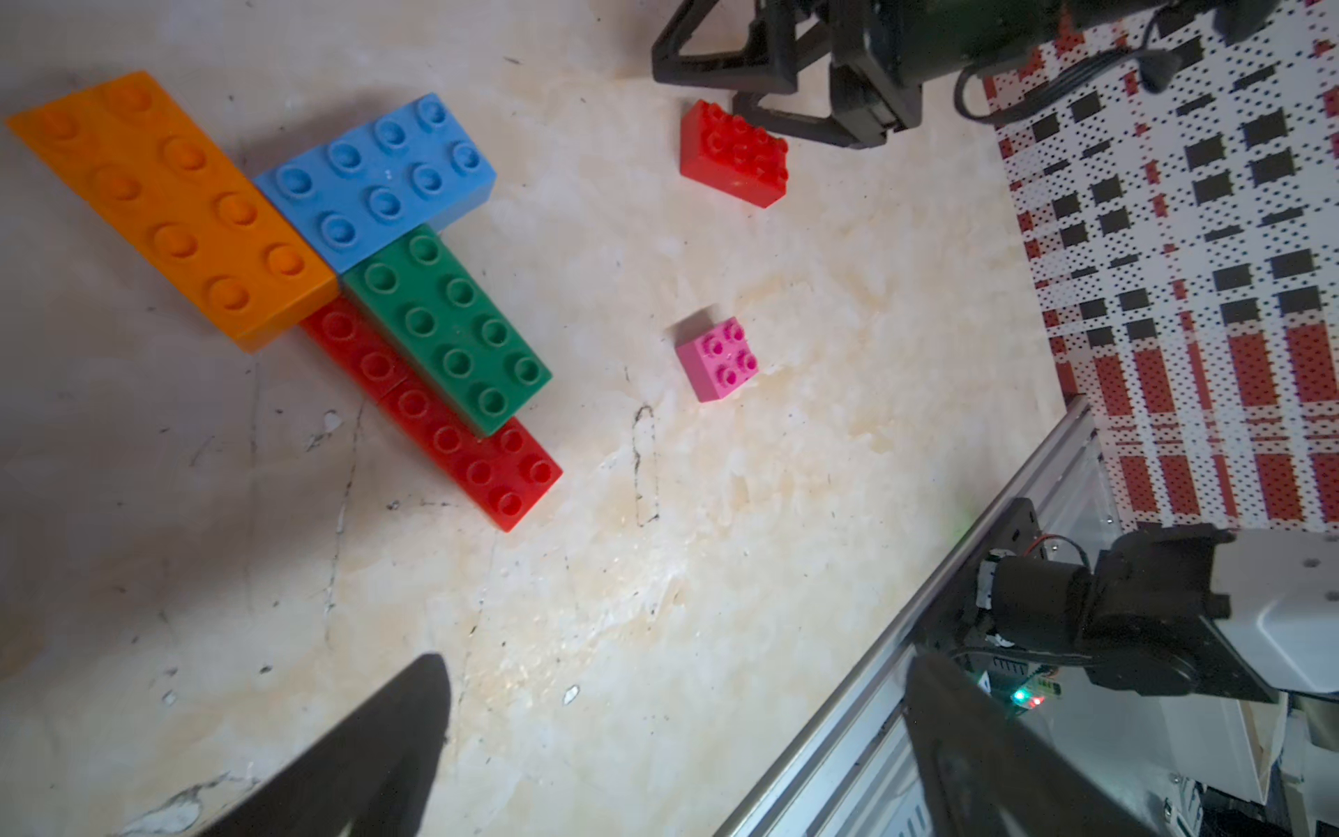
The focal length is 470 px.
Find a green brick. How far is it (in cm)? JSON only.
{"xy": [411, 286], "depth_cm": 15.3}
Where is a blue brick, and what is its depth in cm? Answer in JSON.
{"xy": [406, 172], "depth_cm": 15.6}
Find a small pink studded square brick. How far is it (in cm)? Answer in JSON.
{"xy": [718, 361], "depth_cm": 24.2}
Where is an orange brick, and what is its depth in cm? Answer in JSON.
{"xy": [192, 242], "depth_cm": 12.6}
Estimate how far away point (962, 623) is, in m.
0.356
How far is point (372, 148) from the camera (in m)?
0.151
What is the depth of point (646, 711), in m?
0.226
